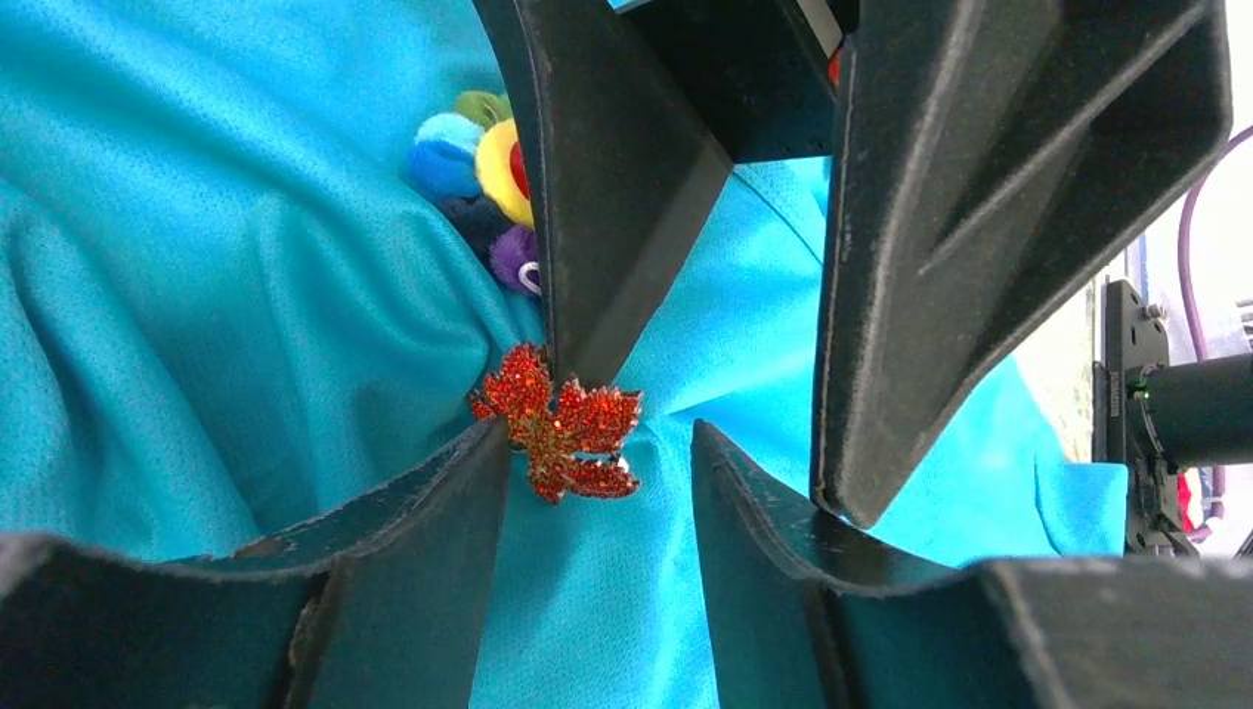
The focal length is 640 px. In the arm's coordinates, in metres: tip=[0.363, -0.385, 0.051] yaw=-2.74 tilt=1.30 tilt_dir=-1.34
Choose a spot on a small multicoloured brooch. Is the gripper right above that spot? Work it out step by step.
Small multicoloured brooch: at (572, 435)
Spot straight below the gripper: (598, 433)
Gap right in the picture ≈ -0.007 m
Gap up in the picture ≈ -0.001 m
Picture right, in the arm's axes = (cos(yaw), sin(yaw)) = (cos(-2.74), sin(-2.74)) = (-0.920, -0.391)
Picture up, in the arm's axes = (-sin(yaw), cos(yaw)) = (0.391, -0.920)
Move = gap right × picture right + gap up × picture up = -0.007 × (-0.920, -0.391) + (-0.001) × (0.391, -0.920) = (0.006, 0.004) m
New position = tip + move = (0.363, -0.385) + (0.006, 0.004) = (0.369, -0.381) m
Distance to move = √(0.006² + 0.004²) = 0.007 m
Lined up (within 0.02 m)? 0.007 < 0.02, so yes
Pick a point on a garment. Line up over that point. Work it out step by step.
Garment: at (259, 318)
Spot straight below the gripper: (598, 433)
Gap right in the picture ≈ -0.073 m
Gap up in the picture ≈ 0.020 m
Picture right, in the arm's axes = (cos(yaw), sin(yaw)) = (cos(-2.74), sin(-2.74)) = (-0.920, -0.391)
Picture up, in the arm's axes = (-sin(yaw), cos(yaw)) = (0.391, -0.920)
Move = gap right × picture right + gap up × picture up = -0.073 × (-0.920, -0.391) + 0.020 × (0.391, -0.920) = (0.075, 0.010) m
New position = tip + move = (0.363, -0.385) + (0.075, 0.010) = (0.438, -0.375) m
Distance to move = √(0.075² + 0.010²) = 0.076 m
Lined up already (within 0.02 m)? 0.076 ≥ 0.02, so no
